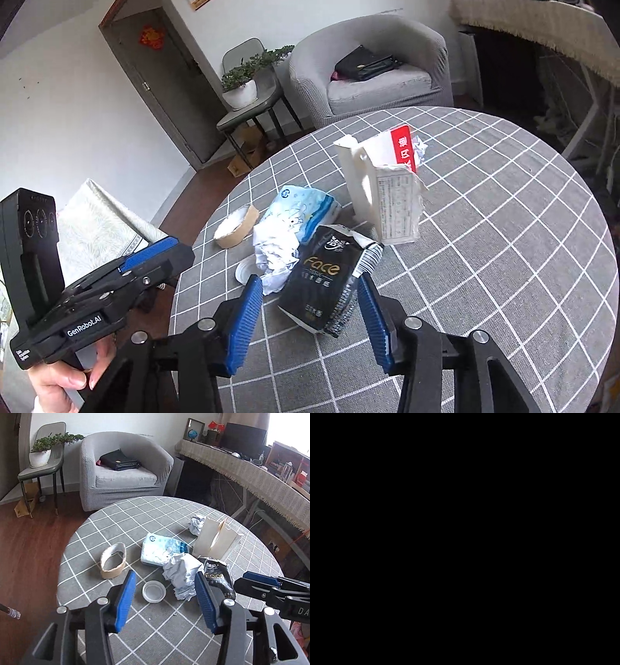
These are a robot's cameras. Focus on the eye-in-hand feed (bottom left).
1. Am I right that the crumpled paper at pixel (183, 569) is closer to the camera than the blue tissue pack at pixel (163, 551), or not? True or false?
True.
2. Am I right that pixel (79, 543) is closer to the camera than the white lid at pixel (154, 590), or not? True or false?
False.
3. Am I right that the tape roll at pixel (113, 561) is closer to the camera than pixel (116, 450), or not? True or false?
True.
